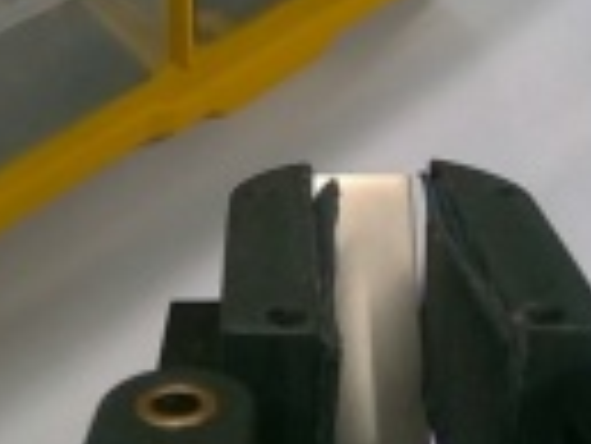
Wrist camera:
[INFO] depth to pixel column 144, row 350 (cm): 31.3
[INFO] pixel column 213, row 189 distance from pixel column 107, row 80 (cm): 5.4
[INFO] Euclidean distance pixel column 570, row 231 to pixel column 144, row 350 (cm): 15.5
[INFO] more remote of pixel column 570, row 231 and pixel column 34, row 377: pixel column 570, row 231
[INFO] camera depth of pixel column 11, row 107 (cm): 30.5
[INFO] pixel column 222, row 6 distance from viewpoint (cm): 35.2
